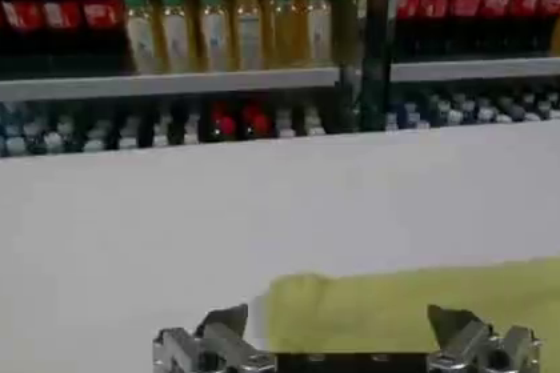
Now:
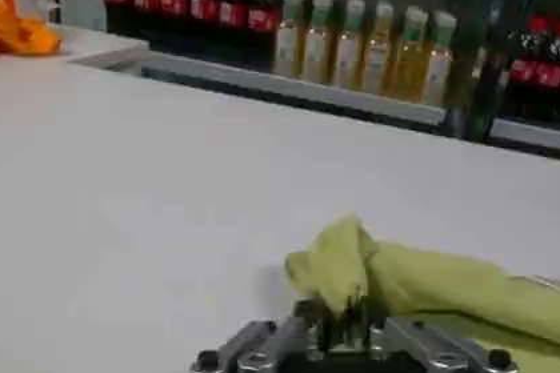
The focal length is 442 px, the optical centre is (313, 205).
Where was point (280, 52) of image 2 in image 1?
[138, 46]
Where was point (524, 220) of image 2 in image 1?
[471, 248]
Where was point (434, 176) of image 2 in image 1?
[354, 211]
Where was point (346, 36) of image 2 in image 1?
[208, 11]
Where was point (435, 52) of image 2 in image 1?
[312, 7]
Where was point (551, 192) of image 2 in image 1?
[484, 184]
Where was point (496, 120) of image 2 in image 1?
[393, 65]
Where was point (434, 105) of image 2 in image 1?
[325, 66]
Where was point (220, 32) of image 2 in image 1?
[55, 39]
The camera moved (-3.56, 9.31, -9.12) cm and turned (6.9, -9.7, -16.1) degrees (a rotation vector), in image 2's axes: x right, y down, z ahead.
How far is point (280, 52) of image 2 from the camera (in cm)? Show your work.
Match in image 1: (138, 46)
Lens distortion: small
Without the rotation = (138, 46) rotated by (-6.9, 9.7, 16.1) degrees = (263, 80)
Parallax in y = 80 - 52 = 28 px
Pixels from centre = 80 - 205 = -125 px
Depth = (focal length * move down - pixels from centre * move ahead) / parallax = (442 * 9.31 - (-125) * (-9.12)) / 28 = (4115.02 - 1140) / 28 = 2975.02 / 28 = 106.3 cm
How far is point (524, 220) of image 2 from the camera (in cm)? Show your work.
Match in image 1: (471, 248)
Lens distortion: small
Without the rotation = (471, 248) rotated by (-6.9, 9.7, 16.1) degrees = (538, 366)
Parallax in y = 366 - 220 = 146 px
Pixels from centre = 366 - 205 = 161 px
Depth = (focal length * move down - pixels from centre * move ahead) / parallax = (442 * 9.31 - 161 * (-9.12)) / 146 = (4115.02 - (-1468.32)) / 146 = 5583.34 / 146 = 38.2 cm
